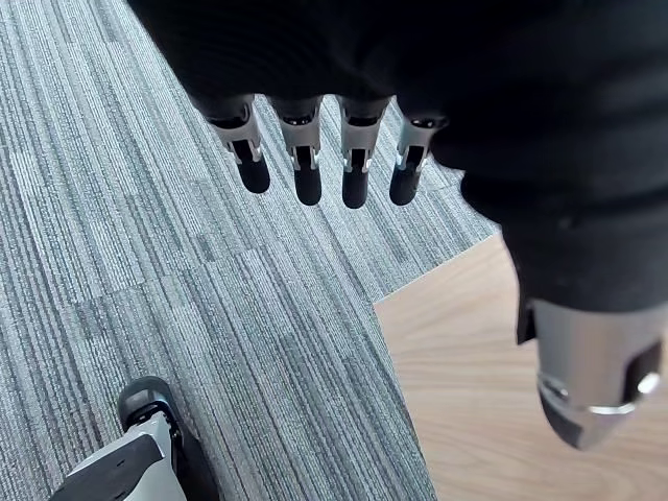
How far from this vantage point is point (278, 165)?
24.13 inches

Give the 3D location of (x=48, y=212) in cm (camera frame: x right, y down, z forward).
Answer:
(-41.8, -6.6, 44.7)

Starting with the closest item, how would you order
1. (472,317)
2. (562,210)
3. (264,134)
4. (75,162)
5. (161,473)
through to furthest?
(562,210) → (161,473) → (472,317) → (75,162) → (264,134)

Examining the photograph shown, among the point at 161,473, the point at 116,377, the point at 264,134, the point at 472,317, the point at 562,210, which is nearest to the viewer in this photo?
the point at 562,210

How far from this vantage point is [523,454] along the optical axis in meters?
0.297

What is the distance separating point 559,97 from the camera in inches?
1.53

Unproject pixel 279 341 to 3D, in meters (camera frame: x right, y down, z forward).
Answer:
(-0.099, 0.127, 0.488)

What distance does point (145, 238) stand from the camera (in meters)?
0.478

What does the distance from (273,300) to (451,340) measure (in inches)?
11.09

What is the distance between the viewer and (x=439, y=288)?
0.358 m

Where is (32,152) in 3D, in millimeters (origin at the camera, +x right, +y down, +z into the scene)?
(-464, -158, 468)

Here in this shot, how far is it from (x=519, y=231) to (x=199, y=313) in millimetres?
488

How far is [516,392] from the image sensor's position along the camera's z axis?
294 mm

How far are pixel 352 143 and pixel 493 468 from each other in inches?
14.17

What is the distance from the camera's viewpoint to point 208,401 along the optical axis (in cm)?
42.8

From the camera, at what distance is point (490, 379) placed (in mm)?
317

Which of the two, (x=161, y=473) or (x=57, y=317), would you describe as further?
(x=57, y=317)

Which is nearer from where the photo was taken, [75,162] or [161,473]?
[161,473]

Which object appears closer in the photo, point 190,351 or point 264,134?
point 190,351

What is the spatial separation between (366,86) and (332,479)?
0.508 meters

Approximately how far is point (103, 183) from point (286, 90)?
552mm

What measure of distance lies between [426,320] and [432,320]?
0.44 inches

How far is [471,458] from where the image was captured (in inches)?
13.99
